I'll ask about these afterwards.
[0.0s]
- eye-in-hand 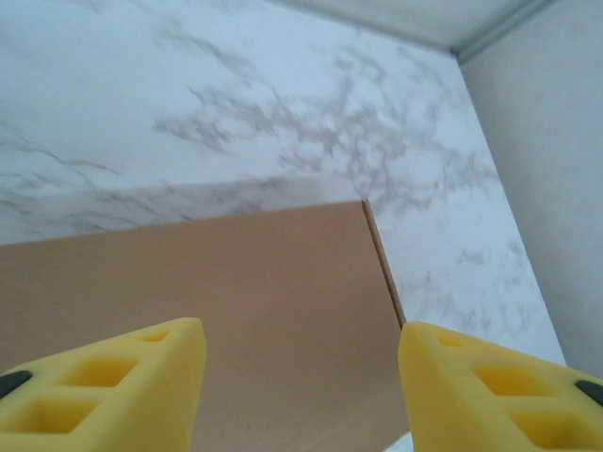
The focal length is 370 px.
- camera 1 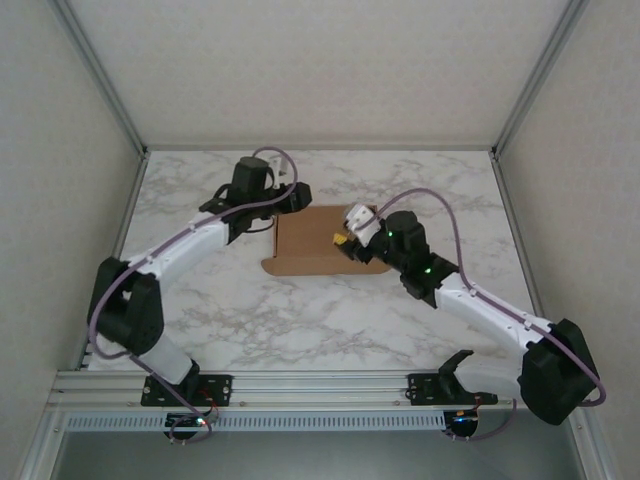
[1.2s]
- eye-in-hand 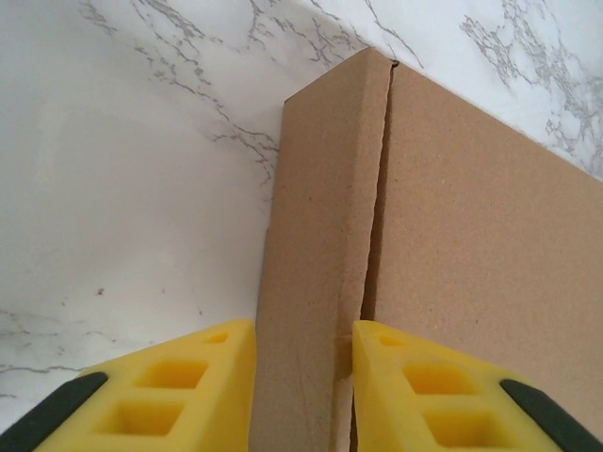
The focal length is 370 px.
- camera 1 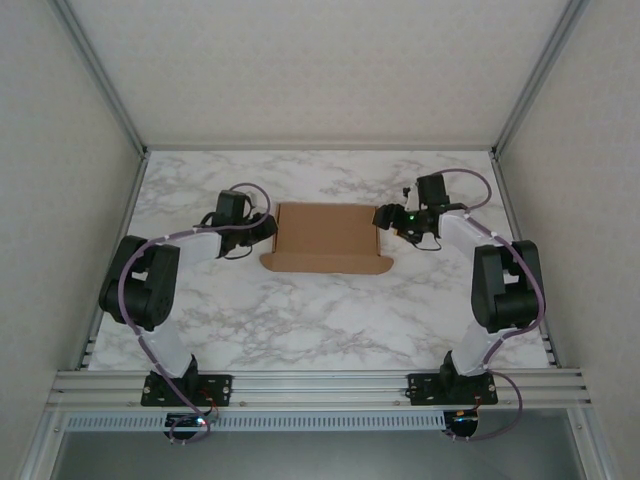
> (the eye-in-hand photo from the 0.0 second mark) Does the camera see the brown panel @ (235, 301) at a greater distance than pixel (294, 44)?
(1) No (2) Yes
1
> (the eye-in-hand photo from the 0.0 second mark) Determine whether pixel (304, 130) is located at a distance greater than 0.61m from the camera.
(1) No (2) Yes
1
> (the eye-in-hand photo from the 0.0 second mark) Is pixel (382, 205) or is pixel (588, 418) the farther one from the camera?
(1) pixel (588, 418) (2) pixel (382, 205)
2
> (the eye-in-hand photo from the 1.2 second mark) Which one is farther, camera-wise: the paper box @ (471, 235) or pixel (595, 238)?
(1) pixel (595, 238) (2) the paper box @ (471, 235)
1
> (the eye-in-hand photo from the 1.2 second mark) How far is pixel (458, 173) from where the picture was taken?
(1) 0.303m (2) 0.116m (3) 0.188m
2
